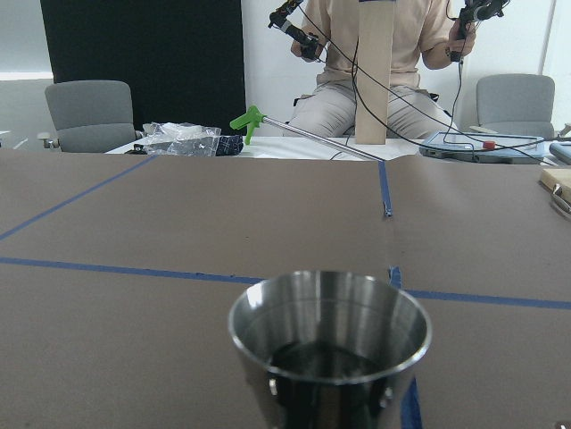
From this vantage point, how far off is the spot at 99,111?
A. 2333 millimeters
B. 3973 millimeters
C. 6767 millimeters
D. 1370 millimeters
A
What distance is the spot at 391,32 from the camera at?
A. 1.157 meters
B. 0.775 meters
A
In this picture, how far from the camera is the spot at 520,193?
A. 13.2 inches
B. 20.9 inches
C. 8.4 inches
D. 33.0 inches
B
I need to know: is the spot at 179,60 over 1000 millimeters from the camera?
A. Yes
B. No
A
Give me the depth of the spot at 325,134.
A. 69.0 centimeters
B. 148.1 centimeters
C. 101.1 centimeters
B
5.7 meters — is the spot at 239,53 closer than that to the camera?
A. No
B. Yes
B
